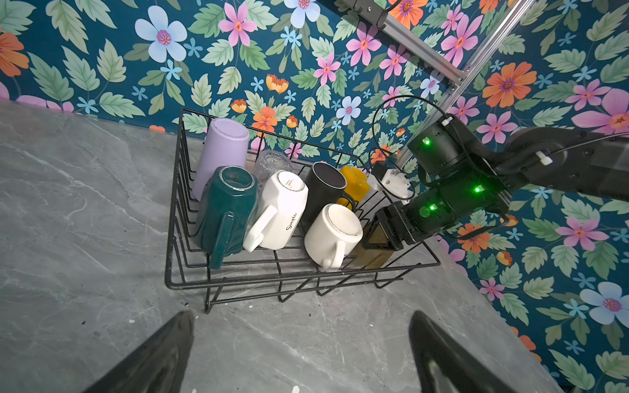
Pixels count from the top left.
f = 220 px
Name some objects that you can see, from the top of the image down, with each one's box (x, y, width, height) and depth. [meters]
lavender cup: [192, 118, 57, 82], 0.330 m
clear glass: [254, 150, 37, 39], 0.403 m
black mug: [301, 162, 55, 61], 0.418 m
dark teal mug: [193, 166, 64, 103], 0.281 m
white mug: [243, 171, 65, 81], 0.326 m
white mug: [304, 203, 59, 66], 0.361 m

